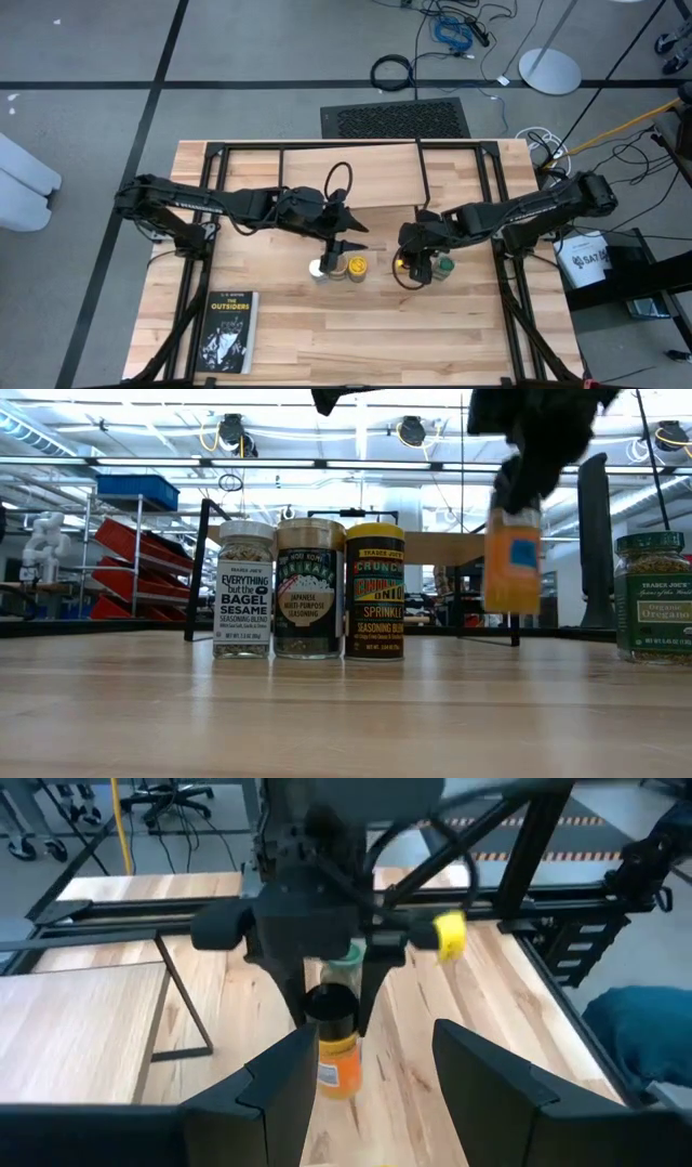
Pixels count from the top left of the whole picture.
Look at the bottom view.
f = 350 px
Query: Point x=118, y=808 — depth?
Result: about 0.83 metres
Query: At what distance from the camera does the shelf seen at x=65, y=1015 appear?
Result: about 0.26 metres
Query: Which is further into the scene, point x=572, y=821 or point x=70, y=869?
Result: point x=572, y=821
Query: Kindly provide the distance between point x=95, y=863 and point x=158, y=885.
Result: about 1.92 metres
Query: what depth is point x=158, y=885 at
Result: about 0.64 metres
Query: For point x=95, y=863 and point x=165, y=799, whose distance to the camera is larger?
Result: point x=165, y=799
